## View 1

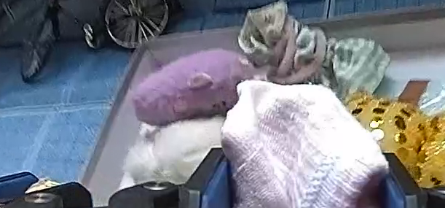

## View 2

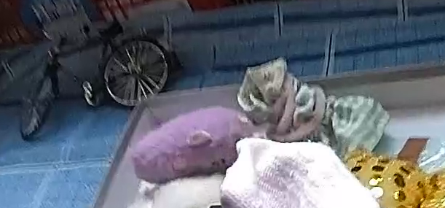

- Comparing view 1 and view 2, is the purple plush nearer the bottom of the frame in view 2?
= yes
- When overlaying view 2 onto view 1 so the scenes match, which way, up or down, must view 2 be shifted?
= up
